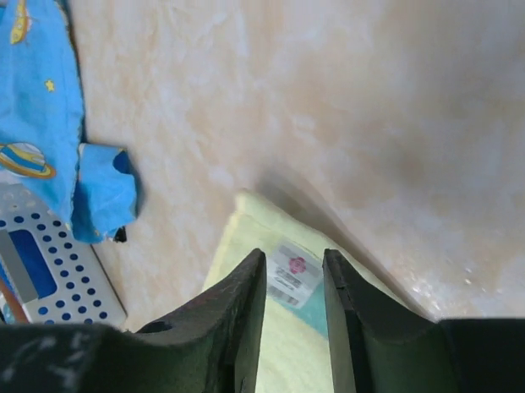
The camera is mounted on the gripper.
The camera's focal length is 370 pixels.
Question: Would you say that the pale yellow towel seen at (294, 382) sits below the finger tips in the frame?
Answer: yes

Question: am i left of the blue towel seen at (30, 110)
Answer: no

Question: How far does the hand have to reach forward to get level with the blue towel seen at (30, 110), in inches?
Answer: 9.2 inches

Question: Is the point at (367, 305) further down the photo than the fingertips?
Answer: yes

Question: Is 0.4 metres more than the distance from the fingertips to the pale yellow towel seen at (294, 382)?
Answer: yes

